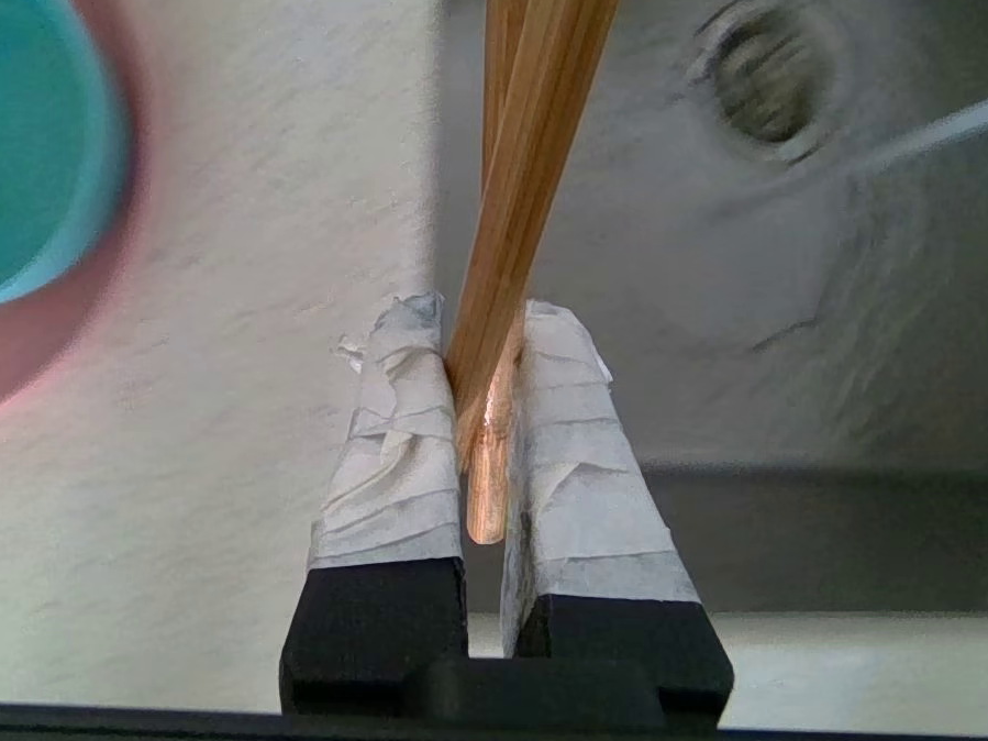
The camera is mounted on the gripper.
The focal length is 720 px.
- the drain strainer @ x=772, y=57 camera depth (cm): 52.6
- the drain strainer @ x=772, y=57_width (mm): 118
